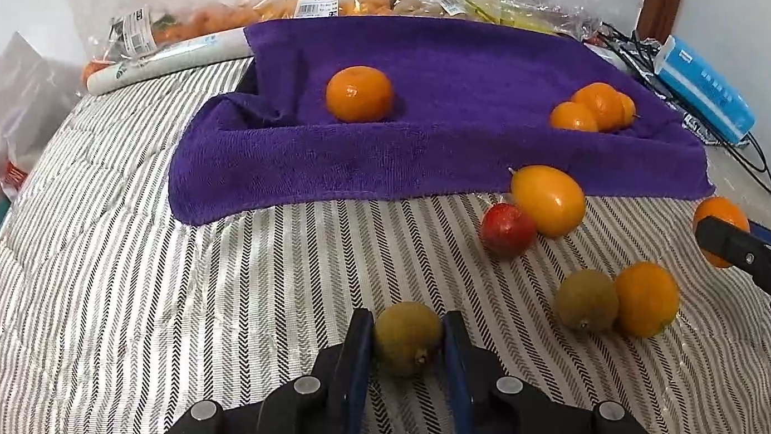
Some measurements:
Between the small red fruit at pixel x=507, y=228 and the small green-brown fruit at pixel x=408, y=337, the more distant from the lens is the small red fruit.
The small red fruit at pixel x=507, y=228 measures 2.5 centimetres across.
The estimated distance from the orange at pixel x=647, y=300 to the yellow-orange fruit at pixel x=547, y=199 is 6.6 centimetres.
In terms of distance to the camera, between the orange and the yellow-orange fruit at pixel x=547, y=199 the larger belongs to the yellow-orange fruit.
